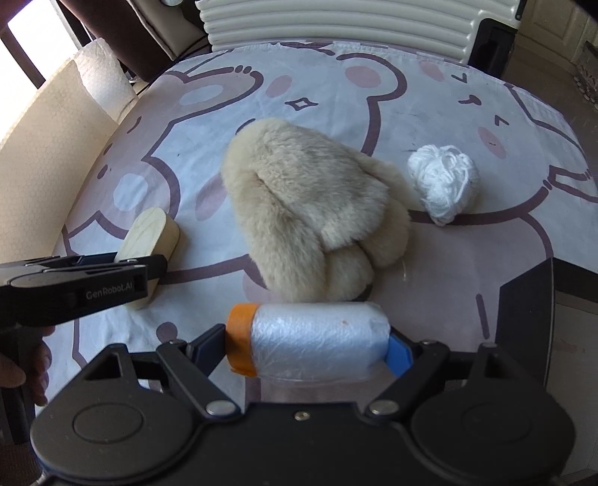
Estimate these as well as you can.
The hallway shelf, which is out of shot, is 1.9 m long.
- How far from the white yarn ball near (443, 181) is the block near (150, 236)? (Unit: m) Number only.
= 0.231
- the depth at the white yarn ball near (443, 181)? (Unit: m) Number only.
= 0.176
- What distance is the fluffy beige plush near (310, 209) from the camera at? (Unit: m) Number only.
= 0.152
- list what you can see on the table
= fluffy beige item, white yarn ball, plastic-wrapped roll, pale block, black open box
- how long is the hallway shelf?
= The hallway shelf is 1.9 m long.
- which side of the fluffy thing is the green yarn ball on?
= Right side, but the yarn is white.
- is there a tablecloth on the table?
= Yes, a printed cloth with cartoon animals covers it.
